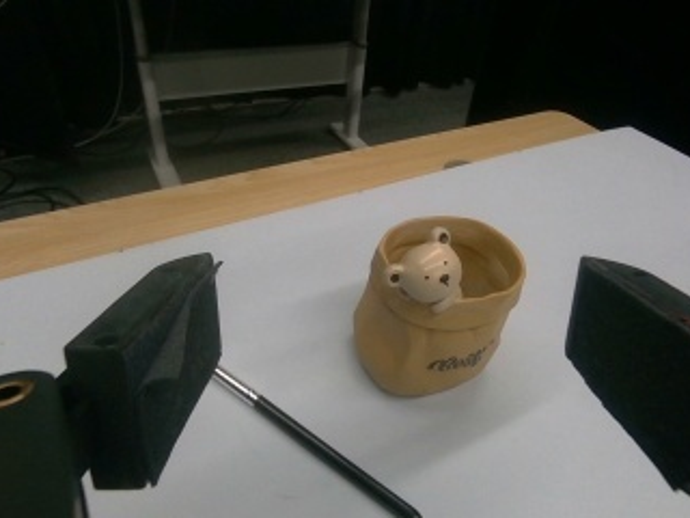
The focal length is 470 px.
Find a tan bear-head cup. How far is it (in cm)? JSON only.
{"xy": [447, 268], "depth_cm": 20.1}
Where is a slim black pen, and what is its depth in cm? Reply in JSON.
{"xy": [326, 454], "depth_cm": 23.2}
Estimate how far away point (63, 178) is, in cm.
156.1
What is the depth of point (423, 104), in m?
2.33
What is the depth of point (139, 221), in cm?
39.0
